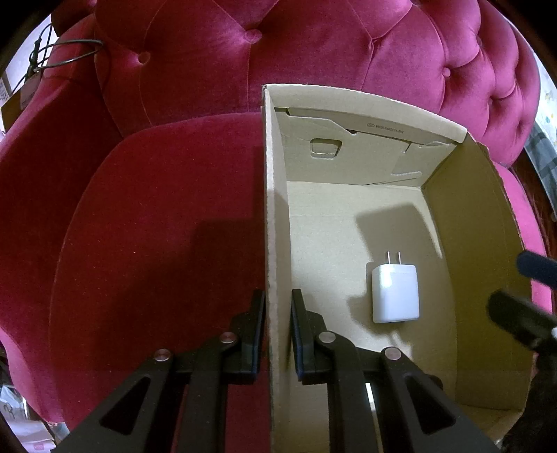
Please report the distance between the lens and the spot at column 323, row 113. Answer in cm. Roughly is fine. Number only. 15
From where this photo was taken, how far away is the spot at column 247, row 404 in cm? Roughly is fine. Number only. 14
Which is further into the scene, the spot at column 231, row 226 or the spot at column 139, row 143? spot at column 139, row 143
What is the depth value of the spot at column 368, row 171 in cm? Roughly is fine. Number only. 21
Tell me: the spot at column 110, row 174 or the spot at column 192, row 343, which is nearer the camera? spot at column 192, row 343
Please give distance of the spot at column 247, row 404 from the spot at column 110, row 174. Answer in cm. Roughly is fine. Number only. 35
